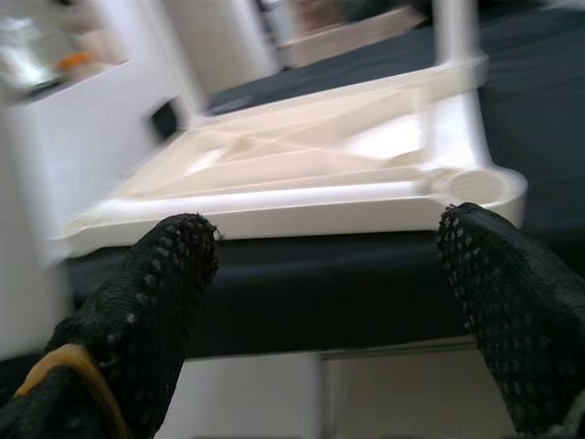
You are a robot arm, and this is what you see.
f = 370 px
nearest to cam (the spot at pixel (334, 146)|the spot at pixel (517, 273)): spot at pixel (517, 273)
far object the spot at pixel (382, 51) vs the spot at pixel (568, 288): spot at pixel (382, 51)
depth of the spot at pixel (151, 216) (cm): 39.5
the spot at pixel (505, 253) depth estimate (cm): 7.1
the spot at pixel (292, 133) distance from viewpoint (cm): 51.8
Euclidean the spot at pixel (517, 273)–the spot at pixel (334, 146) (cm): 38.4
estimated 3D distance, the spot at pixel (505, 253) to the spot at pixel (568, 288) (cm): 1.3
